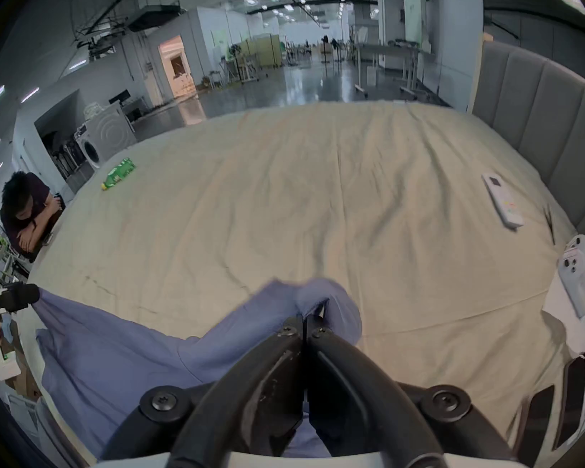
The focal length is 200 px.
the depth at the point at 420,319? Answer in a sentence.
From where the picture was taken, the point at 420,319 is about 0.187m away.

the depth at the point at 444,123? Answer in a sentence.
From where the picture was taken, the point at 444,123 is about 0.474m away.

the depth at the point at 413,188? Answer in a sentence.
From where the picture was taken, the point at 413,188 is about 0.311m away.

